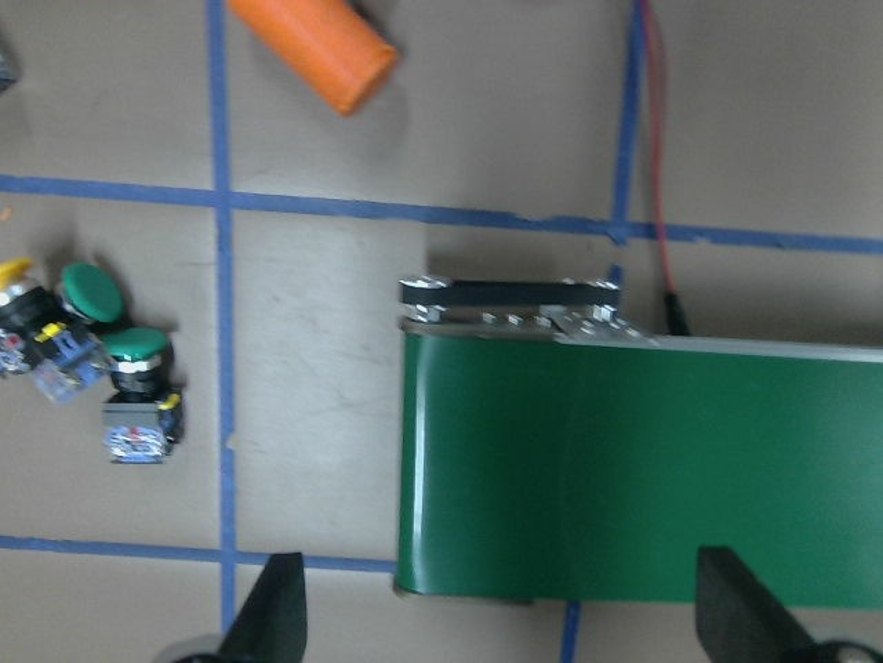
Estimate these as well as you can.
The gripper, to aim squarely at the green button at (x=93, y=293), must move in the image up.
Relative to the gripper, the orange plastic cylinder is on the left.
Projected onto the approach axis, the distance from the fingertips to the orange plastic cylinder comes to 181 millimeters.
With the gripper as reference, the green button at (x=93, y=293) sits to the left.
